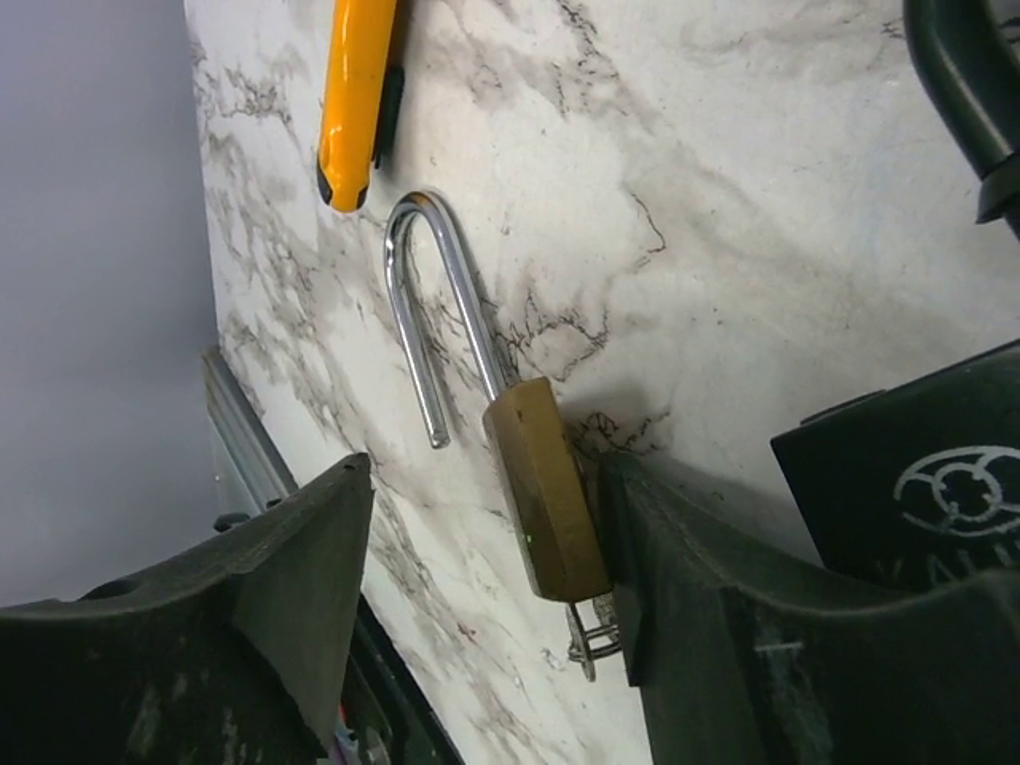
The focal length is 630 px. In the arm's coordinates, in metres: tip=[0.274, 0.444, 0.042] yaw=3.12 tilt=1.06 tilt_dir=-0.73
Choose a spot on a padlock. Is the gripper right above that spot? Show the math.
Padlock: pixel (533, 453)
Spot straight below the gripper: (508, 463)
Offset right in the picture ≈ 0.014 m
Offset up in the picture ≈ 0.007 m
Picture right, in the arm's axes = (cos(yaw), sin(yaw)) = (cos(3.12), sin(3.12)) = (-1.000, 0.022)
Picture up, in the arm's axes = (-sin(yaw), cos(yaw)) = (-0.022, -1.000)
Move = offset right · picture right + offset up · picture up = 0.014 · (-1.000, 0.022) + 0.007 · (-0.022, -1.000) = (-0.014, -0.007) m
Target = tip + move = (0.274, 0.444) + (-0.014, -0.007) = (0.260, 0.437) m
Distance to move = √((-0.014)² + (-0.007)²) = 0.016 m
Lined up (within 0.02 m)? 0.016 < 0.02, so yes
